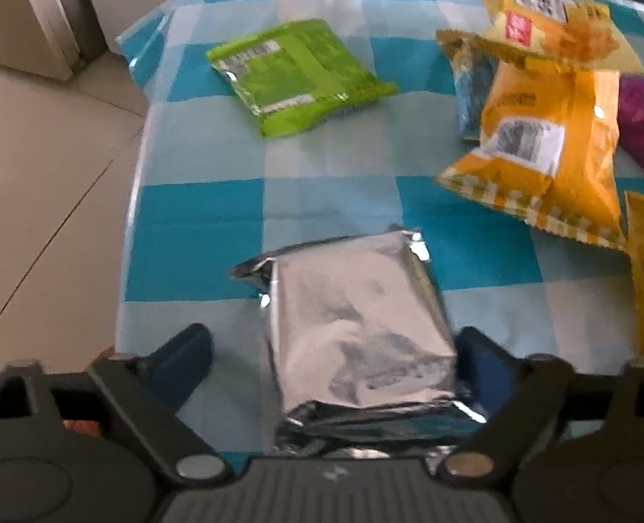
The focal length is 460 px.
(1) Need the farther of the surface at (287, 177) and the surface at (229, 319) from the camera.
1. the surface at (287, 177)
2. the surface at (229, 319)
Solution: 1. the surface at (287, 177)
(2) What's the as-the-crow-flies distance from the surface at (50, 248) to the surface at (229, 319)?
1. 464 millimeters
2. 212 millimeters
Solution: 1. 464 millimeters
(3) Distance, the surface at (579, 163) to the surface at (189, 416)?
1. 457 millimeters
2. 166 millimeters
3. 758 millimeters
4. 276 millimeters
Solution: 2. 166 millimeters
